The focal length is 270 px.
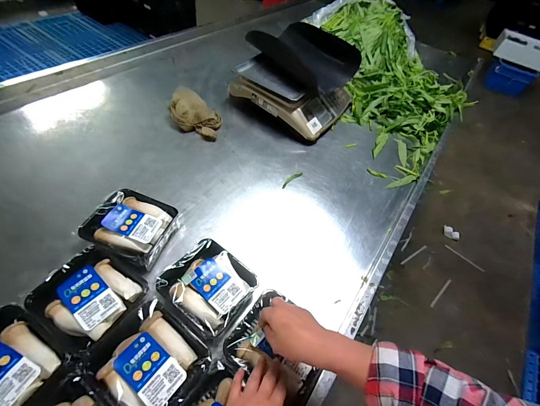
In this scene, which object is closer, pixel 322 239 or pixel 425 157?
pixel 322 239

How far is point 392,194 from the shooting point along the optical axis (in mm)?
756

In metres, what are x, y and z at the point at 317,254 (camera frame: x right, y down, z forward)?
(0.113, 0.123, 0.634)

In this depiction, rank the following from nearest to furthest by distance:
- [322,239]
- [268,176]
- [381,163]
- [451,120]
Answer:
[322,239] < [268,176] < [381,163] < [451,120]

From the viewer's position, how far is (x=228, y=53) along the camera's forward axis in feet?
3.728

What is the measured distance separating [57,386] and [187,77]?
907 millimetres

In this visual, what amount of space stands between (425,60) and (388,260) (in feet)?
4.379

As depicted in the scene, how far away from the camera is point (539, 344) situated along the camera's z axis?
128.7cm

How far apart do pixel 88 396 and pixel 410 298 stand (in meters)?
1.444

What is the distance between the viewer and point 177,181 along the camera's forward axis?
0.684 metres

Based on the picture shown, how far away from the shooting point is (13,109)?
0.769m

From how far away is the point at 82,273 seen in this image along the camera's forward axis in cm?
46.1

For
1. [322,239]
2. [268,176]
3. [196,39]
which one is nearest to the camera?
[322,239]

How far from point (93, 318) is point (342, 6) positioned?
1.449m

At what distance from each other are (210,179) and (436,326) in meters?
1.354

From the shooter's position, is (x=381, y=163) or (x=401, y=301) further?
(x=401, y=301)

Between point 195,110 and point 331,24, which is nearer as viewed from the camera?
point 195,110

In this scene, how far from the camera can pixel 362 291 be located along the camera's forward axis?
1.818 ft

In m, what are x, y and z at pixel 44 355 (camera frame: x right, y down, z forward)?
(-0.335, 0.226, 0.396)

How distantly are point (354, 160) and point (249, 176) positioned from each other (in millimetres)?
343

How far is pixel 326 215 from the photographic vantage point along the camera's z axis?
68.7 centimetres

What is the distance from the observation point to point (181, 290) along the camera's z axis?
1.566ft

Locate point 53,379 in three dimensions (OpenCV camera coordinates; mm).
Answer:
(-309, 252, 379)
